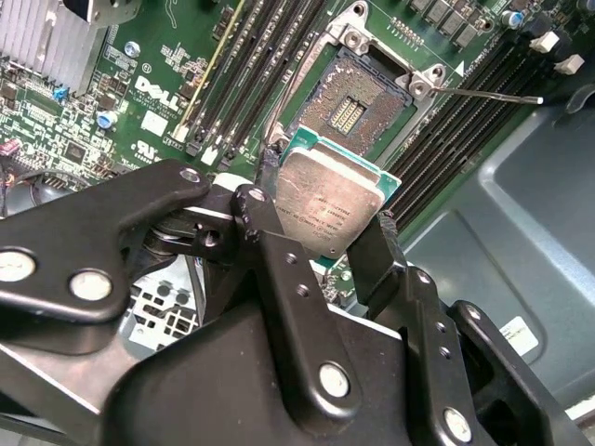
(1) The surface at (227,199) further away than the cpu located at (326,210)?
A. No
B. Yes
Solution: A
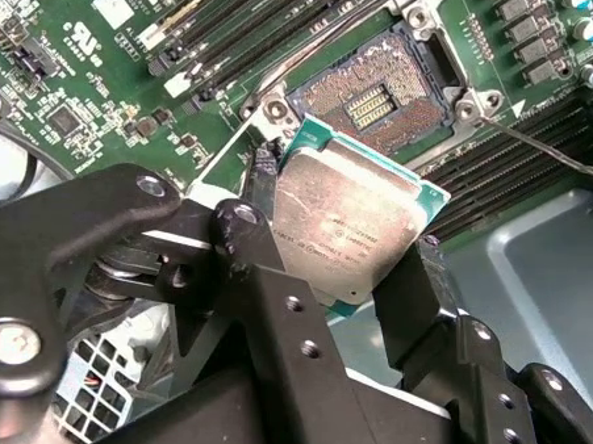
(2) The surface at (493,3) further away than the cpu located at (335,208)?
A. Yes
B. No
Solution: A
